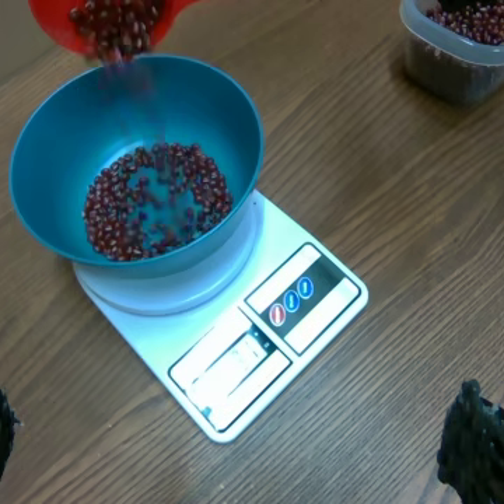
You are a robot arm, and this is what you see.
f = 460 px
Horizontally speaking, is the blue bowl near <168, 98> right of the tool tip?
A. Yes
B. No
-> B. No
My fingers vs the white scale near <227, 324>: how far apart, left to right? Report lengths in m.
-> 0.004 m to the left
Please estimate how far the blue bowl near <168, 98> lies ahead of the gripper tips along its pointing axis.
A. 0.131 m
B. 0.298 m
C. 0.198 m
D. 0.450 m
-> B. 0.298 m
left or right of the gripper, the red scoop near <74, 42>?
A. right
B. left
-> B. left
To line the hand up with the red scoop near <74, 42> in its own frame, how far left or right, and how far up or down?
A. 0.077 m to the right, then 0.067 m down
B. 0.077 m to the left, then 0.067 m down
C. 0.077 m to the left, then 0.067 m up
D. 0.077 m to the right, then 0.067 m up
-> C. 0.077 m to the left, then 0.067 m up
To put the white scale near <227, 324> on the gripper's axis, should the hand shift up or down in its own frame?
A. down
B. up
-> A. down
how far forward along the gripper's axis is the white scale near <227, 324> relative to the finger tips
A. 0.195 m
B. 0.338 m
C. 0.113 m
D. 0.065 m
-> A. 0.195 m
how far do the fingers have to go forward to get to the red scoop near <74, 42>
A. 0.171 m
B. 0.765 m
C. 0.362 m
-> A. 0.171 m
